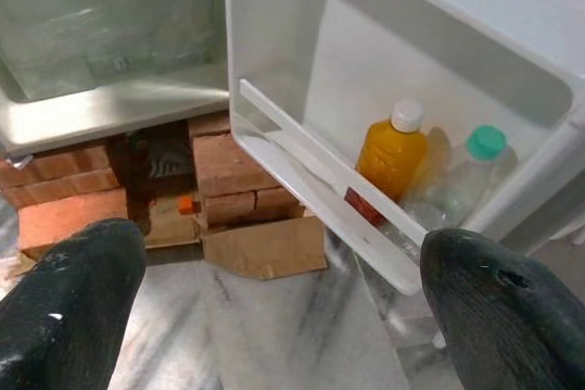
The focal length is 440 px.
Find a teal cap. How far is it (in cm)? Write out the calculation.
Location: (485, 145)
Edge pixels: (475, 157), (498, 128)
Apparent size = sqrt((498 - 475)^2 + (157 - 128)^2) = 37 px
True size ≈ 3.0 cm
Depth = focal length * true size / apparent size = 440 * 3.0 / 37 = 35.7 cm
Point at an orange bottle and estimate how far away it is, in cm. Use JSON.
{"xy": [394, 150], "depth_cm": 44.3}
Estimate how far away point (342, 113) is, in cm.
53.6
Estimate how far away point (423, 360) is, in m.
0.78
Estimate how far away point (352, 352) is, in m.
0.79
